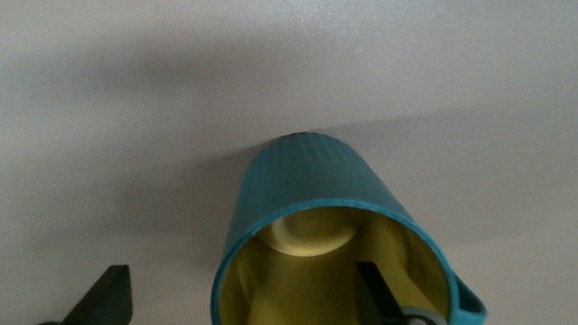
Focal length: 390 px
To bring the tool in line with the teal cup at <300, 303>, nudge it right.
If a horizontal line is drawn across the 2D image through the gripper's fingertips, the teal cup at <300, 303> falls below it.
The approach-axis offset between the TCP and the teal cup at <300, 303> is 0.7 inches.
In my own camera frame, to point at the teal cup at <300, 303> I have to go down.
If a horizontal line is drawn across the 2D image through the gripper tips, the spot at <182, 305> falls below it.
